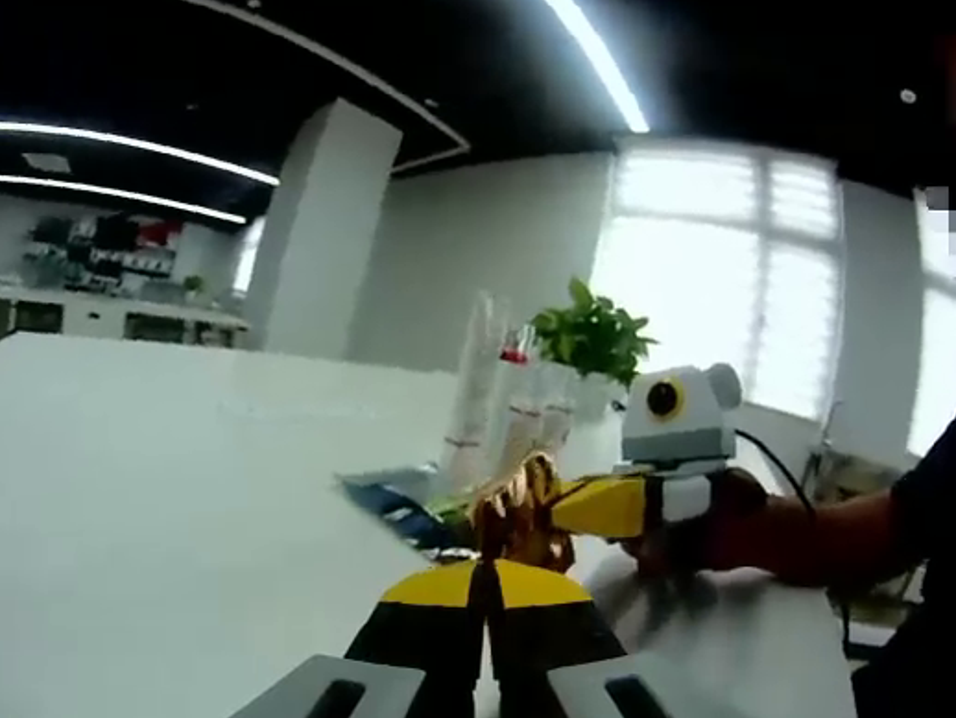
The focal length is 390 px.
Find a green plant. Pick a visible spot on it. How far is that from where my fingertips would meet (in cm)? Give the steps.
Where the fingertips would meet: at (472, 533), depth ≈ 12.4 cm
Green plant: at (595, 333), depth ≈ 103.6 cm
Forward = object depth - fingertip depth = 103.6 - 12.4 = 91.2 cm
Right of the fingertips ≈ 31.8 cm
Down from the fingertips ≈ -18.5 cm
Total distance = √(forward² + right² + down²) = √(91.2² + 31.8² + (-18.5)²) = 98.3 cm
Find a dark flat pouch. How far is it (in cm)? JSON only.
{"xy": [394, 514], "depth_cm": 26.2}
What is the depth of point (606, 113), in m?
2.270
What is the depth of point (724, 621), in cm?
17.8
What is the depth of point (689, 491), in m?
0.163
